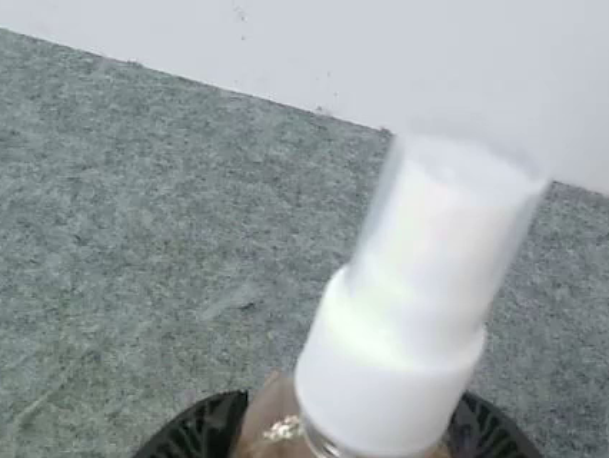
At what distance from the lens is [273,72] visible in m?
0.334

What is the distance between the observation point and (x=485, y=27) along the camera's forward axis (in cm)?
28.4

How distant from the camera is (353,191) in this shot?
306 mm

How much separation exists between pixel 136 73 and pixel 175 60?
2.1 cm

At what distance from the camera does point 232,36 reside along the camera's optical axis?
32.5 cm

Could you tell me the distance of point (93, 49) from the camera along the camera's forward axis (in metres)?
0.360

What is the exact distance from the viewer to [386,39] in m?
0.302

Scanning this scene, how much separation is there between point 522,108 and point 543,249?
2.72 inches

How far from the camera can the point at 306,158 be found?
314 mm

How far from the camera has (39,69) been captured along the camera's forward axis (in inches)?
13.55

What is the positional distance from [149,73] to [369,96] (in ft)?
0.369

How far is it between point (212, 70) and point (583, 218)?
20.4cm

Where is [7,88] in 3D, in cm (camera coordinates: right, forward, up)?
(-14.5, 33.6, 6.8)

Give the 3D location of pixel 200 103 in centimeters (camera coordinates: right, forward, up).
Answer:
(-5.1, 33.0, 6.1)

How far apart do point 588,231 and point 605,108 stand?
61 mm

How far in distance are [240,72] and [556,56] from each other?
15.4 centimetres

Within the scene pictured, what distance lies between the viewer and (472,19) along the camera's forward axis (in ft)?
0.929

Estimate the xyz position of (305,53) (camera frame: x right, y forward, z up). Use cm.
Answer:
(0.1, 31.9, 8.4)
